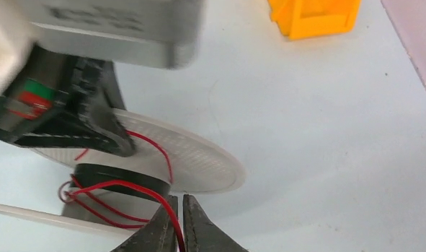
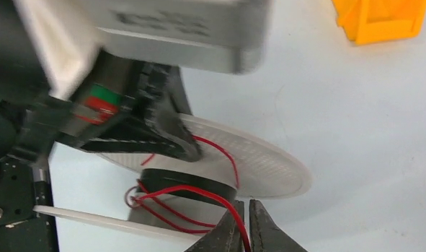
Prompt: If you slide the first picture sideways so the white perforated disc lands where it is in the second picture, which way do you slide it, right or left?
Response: right

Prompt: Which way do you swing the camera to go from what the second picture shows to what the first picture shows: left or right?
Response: right

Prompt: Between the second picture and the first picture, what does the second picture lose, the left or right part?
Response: right

